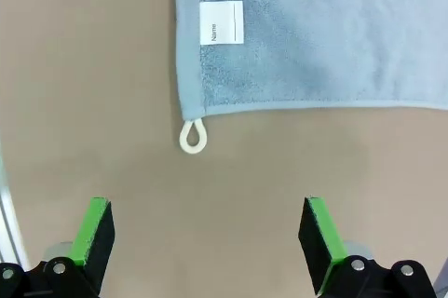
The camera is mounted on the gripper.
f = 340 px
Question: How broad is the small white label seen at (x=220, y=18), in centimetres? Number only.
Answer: 3.3

